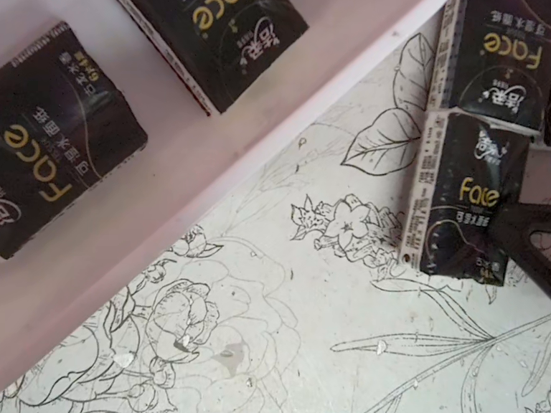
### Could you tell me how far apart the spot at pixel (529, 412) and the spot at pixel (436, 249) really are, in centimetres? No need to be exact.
~11 centimetres.

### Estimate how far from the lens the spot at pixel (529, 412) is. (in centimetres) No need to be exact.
~25 centimetres.

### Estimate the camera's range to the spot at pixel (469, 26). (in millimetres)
~202 millimetres.

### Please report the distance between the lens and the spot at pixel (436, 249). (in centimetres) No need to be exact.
~20 centimetres.

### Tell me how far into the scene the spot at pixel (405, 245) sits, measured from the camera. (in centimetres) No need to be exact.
~21 centimetres.

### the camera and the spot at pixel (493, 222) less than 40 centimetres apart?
Yes.

